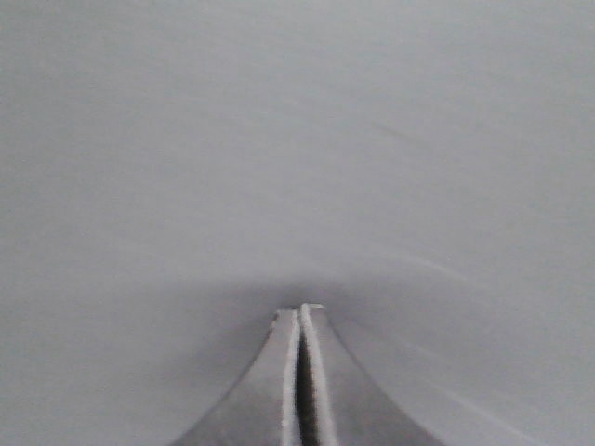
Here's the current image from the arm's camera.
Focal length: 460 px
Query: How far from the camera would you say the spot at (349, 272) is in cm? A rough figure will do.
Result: about 11 cm
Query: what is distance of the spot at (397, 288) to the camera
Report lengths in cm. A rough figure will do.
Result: about 11 cm
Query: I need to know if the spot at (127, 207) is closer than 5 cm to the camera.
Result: no
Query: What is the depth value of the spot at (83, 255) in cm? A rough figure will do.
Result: about 12 cm
